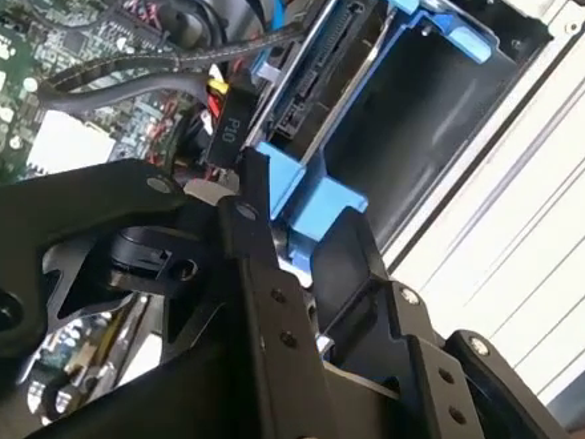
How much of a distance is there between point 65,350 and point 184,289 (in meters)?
0.33

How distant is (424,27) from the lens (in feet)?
0.70

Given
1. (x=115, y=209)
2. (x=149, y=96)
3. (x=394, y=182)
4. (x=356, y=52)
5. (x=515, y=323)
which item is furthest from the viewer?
(x=515, y=323)

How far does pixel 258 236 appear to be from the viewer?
0.11 m

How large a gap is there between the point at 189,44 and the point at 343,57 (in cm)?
15.9

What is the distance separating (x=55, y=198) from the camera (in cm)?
9.1

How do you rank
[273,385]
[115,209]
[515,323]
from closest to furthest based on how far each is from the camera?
1. [273,385]
2. [115,209]
3. [515,323]

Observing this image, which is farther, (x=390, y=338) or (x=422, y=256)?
(x=422, y=256)

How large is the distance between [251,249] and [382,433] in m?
0.04

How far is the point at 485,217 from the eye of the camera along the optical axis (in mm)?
383

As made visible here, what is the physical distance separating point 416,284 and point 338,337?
0.28 m

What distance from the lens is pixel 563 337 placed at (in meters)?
0.43

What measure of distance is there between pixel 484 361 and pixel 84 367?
13.53 inches

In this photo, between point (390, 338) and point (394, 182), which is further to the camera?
point (394, 182)

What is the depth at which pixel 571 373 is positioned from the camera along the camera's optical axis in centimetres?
44.3

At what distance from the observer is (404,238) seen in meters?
0.21

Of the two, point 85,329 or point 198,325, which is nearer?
point 198,325

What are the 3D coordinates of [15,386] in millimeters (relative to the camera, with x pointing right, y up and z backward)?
(-36, -22, -67)

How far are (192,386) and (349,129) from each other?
284 mm

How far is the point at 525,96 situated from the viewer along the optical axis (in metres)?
0.18

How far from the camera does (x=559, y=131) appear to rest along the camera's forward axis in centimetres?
35.5

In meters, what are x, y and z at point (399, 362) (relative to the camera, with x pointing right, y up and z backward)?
(0.021, -0.028, -0.102)

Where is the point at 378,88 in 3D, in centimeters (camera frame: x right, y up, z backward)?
(5.4, 8.3, -33.5)
